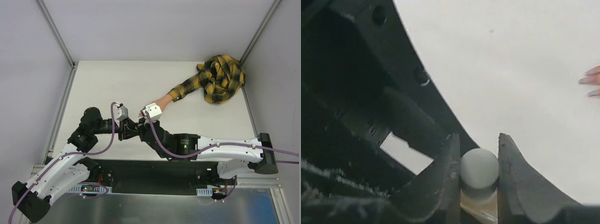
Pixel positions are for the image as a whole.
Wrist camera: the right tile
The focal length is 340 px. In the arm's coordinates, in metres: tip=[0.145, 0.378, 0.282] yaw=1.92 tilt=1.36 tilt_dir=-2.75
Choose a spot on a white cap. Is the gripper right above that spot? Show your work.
White cap: at (480, 170)
Where the gripper would land: (529, 222)
Error right in the picture ≈ 0.005 m, after correcting for the viewing angle (in raw pixels, the point is left of the landing spot)
Error up in the picture ≈ -0.018 m, after correcting for the viewing angle (in raw pixels, the point is above the landing spot)
Picture right, in the arm's axes = (cos(yaw), sin(yaw)) = (cos(1.92), sin(1.92)) = (-0.342, 0.940)
Picture up, in the arm's axes = (-sin(yaw), cos(yaw)) = (-0.940, -0.342)
Move = error right × picture right + error up × picture up = 0.005 × (-0.342, 0.940) + (-0.018) × (-0.940, -0.342) = (0.015, 0.011) m
Target = tip + move = (0.145, 0.378) + (0.015, 0.011) = (0.160, 0.389) m
Length of the move = √(0.015² + 0.011²) = 0.019 m
Lined up (within 0.02 m)? 0.019 < 0.02, so yes
